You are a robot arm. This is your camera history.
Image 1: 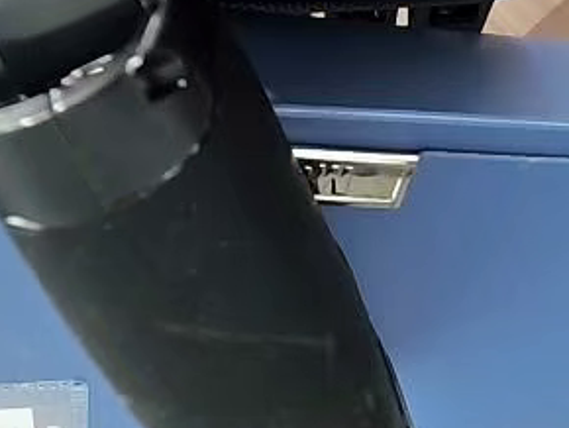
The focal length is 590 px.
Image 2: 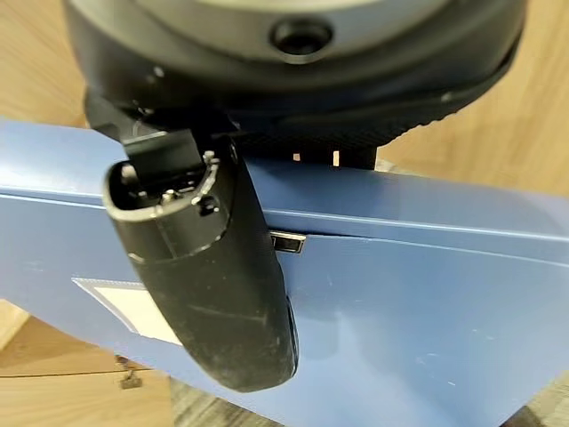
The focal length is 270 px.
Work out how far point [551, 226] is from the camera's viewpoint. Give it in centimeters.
7.5 centimeters
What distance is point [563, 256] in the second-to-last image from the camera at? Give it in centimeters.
10.5 centimeters
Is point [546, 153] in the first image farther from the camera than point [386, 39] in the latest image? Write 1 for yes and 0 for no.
1
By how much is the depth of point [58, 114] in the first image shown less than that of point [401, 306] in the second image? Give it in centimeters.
4.2 centimeters
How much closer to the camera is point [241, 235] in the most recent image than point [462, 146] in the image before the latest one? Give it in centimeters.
2.5 centimeters
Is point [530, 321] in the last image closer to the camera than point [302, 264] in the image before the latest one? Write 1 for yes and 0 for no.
0
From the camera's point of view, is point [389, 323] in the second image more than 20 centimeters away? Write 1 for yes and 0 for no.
0
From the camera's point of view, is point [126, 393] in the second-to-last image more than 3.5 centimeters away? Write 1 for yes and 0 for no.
1
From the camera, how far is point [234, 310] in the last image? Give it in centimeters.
7.1 centimeters
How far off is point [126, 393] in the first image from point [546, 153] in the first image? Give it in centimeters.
6.9 centimeters
